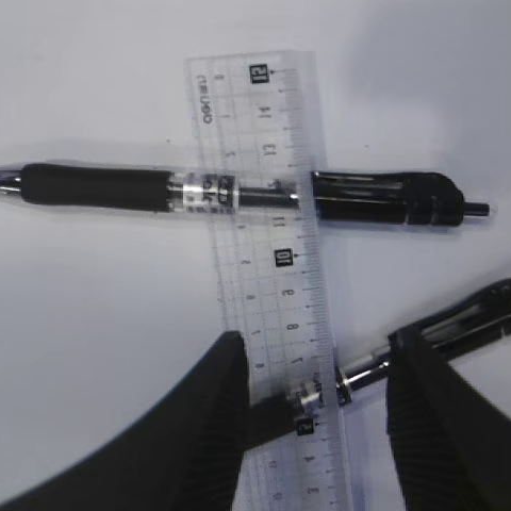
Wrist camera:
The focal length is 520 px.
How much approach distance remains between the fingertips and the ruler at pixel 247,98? 5.1 cm
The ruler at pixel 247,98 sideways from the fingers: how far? left: 1.8 cm
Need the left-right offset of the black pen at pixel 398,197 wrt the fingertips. right: 2.5 cm
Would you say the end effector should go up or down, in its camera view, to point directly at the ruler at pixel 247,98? up
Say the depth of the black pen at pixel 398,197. 15.1 cm
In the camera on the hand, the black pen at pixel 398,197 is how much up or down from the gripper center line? up: 2.1 cm
